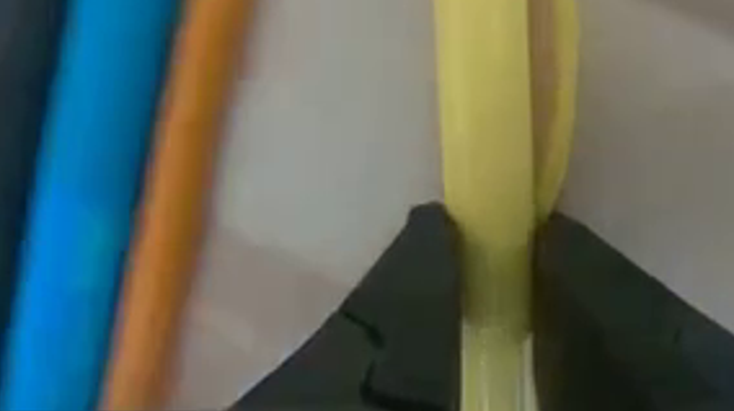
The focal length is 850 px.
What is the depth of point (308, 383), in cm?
6.3
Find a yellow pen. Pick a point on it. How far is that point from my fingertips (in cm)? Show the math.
Where the fingertips would meet: at (489, 240), depth: about 10.9 cm
Yellow pen: at (487, 14), depth: about 9.6 cm
Ahead = object depth - fingertip depth = 9.6 - 10.9 = -1.3 cm
Right of the fingertips: about -0.1 cm
Down from the fingertips: about -2.8 cm
Straight-line distance = sqrt(ahead^2 + right^2 + down^2) = sqrt((-1.3)^2 + (-0.1)^2 + (-2.8)^2) = 3.1 cm
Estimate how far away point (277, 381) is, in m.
0.064
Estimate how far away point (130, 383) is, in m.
0.118
